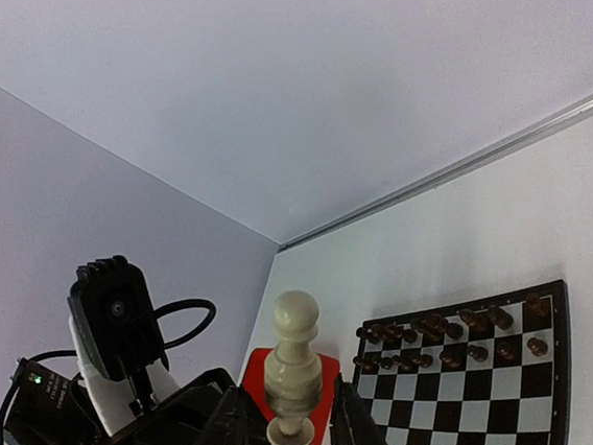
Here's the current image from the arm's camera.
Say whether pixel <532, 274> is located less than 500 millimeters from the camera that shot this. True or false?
true
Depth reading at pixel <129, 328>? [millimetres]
150 millimeters
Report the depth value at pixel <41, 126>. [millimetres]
653 millimeters
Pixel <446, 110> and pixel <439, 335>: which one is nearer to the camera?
pixel <439, 335>
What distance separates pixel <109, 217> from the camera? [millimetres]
699 millimeters
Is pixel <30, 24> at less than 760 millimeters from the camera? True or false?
true
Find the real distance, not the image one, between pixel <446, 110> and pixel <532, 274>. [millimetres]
249 millimeters
